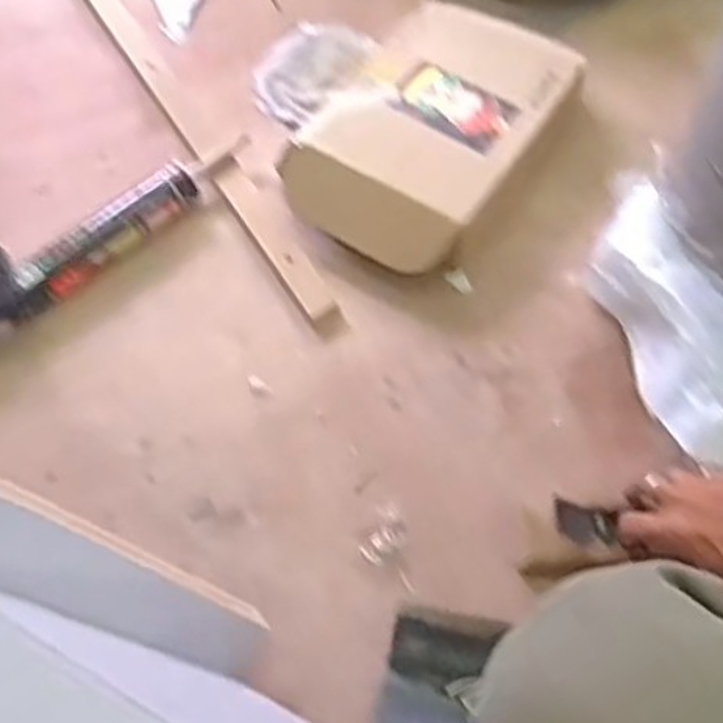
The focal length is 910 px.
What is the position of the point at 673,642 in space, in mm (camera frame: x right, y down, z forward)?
(111, 97, 338)

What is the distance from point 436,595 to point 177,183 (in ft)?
1.571

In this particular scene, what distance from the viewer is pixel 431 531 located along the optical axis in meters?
0.803

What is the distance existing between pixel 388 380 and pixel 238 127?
0.353 meters

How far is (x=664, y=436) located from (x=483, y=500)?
16.5cm

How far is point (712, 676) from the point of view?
1.085ft

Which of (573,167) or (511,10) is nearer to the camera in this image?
(573,167)

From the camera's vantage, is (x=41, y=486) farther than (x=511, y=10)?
No

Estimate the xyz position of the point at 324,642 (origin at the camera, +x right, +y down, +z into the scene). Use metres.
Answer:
(-0.028, 0.215, 0.759)

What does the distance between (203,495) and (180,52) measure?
1.847 ft

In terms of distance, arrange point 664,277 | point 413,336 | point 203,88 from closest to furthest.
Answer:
point 664,277, point 413,336, point 203,88

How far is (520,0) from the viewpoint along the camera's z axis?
1.139 m

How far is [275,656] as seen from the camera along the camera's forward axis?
75.1 cm

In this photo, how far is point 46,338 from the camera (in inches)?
35.98

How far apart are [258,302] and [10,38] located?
522mm

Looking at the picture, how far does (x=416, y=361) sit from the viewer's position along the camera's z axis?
89.2 cm

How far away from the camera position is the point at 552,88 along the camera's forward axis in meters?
0.959

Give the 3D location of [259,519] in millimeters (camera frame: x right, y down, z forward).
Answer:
(-86, 131, 818)

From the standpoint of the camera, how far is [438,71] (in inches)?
37.92

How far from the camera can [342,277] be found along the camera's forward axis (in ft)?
3.035

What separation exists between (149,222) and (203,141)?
0.123m

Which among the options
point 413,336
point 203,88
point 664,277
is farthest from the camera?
point 203,88
